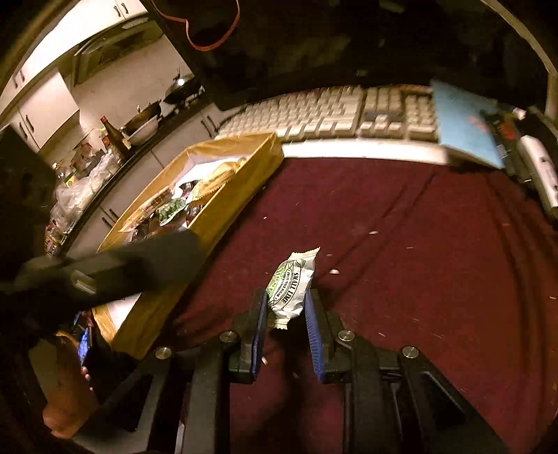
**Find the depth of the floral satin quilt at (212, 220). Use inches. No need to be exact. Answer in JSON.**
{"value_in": null}

**Give me the depth of the white keyboard at (328, 112). Use inches. No need to be exact. Answer in JSON.**
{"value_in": 11}

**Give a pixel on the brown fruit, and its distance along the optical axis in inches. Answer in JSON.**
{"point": null, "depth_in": null}

**Quick check: how far is the spot at (352, 351) from the spot at (372, 285) in inches? No need to be exact. Answer in JSON.**
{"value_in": 3}

